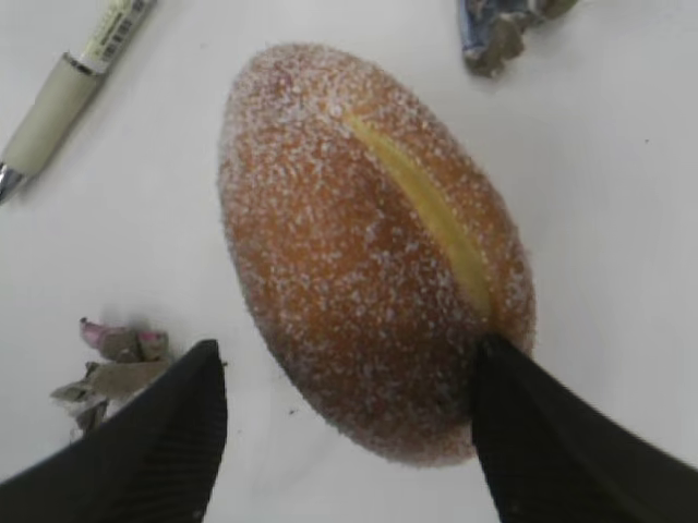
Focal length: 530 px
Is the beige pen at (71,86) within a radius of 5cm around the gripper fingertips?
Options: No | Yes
No
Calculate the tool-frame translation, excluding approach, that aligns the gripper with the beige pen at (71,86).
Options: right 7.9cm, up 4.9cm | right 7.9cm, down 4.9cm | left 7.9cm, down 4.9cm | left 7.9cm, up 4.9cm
left 7.9cm, up 4.9cm
